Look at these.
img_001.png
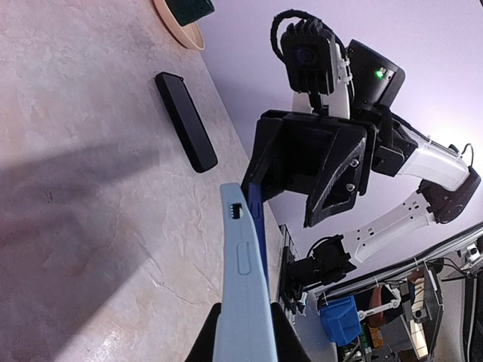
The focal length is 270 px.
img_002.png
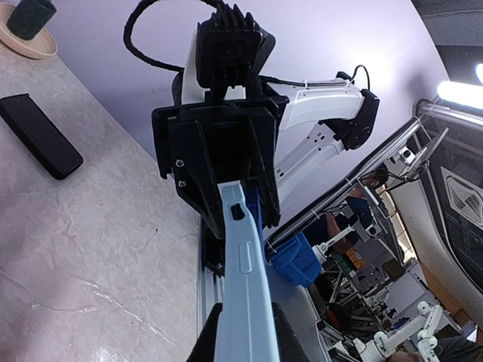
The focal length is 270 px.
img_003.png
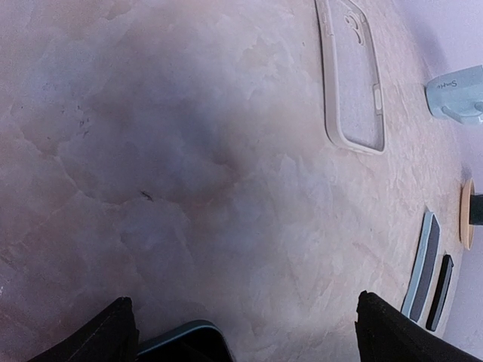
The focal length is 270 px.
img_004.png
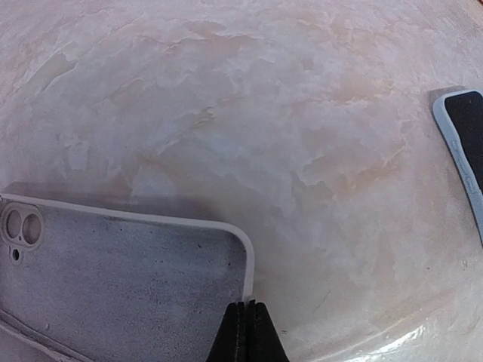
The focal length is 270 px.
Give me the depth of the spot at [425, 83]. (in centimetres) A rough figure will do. ~16cm
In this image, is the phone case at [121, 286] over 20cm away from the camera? No
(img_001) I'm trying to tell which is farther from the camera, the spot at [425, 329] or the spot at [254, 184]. The spot at [425, 329]
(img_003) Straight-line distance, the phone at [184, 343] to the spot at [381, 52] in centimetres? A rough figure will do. ~33cm
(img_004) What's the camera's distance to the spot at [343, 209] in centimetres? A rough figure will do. ~13cm
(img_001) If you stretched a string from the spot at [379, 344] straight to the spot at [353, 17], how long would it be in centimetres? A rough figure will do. ~407cm
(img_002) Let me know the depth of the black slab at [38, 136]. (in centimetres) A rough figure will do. ~28cm
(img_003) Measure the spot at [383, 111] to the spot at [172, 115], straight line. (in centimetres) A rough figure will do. ~19cm
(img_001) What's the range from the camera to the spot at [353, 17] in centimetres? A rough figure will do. ~59cm
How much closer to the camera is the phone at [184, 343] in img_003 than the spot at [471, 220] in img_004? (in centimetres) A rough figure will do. 3cm
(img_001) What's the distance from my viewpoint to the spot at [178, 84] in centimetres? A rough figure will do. ~37cm
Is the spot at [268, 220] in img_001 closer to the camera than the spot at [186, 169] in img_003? No
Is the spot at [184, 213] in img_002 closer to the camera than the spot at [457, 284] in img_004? No
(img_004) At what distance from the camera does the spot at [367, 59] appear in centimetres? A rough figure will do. ~16cm
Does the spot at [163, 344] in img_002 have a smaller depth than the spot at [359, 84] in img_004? No
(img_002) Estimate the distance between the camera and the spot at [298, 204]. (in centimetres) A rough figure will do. ~82cm
